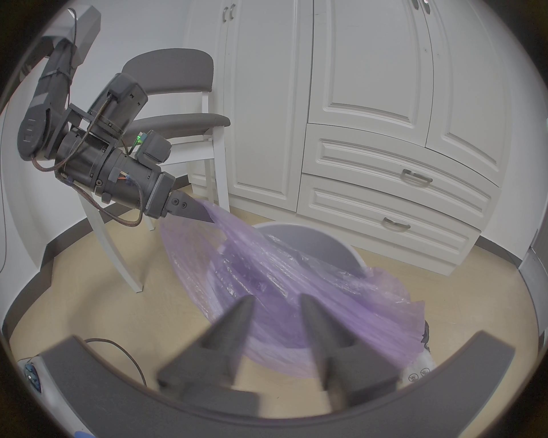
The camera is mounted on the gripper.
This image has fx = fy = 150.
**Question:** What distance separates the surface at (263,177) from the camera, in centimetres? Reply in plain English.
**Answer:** The range from the camera to the surface at (263,177) is 64.8 centimetres.

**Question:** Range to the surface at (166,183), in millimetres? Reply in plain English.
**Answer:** The distance from the camera to the surface at (166,183) is 132 millimetres.

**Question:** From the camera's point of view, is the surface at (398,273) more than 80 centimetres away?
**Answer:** No

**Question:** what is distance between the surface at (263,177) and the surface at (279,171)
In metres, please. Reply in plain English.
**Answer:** Between the surface at (263,177) and the surface at (279,171), the distance is 0.089 metres.

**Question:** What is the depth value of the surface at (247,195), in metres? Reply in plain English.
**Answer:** The estimated depth of the surface at (247,195) from the camera is 0.739 metres.

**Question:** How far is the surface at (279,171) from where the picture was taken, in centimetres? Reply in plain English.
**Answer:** The surface at (279,171) appears at a camera distance of 59.6 centimetres.

